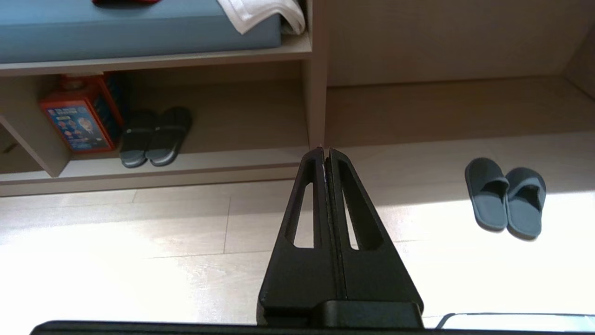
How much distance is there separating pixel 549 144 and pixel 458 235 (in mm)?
571

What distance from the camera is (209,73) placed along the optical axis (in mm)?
1223

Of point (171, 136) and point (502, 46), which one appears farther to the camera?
point (502, 46)

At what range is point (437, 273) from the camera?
0.759m

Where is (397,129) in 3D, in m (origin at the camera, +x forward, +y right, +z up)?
(1.139, 0.370, 0.150)

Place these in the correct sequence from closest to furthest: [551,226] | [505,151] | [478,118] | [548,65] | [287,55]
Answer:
[287,55]
[551,226]
[505,151]
[478,118]
[548,65]

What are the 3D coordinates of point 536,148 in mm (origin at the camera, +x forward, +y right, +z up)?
(1049, 833, 72)

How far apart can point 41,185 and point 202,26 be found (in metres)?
0.749

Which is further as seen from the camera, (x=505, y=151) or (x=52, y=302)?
(x=505, y=151)

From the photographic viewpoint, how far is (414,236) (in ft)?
2.739

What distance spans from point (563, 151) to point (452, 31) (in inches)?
23.40

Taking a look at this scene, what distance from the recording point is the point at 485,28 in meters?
1.189

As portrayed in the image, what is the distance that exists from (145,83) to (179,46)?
2.180 feet

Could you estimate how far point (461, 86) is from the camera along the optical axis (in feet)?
4.315

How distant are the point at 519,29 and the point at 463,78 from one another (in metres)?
0.257

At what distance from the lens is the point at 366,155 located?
3.456ft

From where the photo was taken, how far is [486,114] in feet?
3.879

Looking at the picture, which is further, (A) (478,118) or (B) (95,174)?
(A) (478,118)

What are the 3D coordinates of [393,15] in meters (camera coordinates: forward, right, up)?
(1.141, 0.360, 0.583)

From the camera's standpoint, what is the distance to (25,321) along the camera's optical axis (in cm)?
69.9

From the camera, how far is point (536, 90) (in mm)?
1278

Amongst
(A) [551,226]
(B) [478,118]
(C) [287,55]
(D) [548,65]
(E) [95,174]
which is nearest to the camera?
(C) [287,55]

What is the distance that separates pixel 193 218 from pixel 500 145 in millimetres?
1066
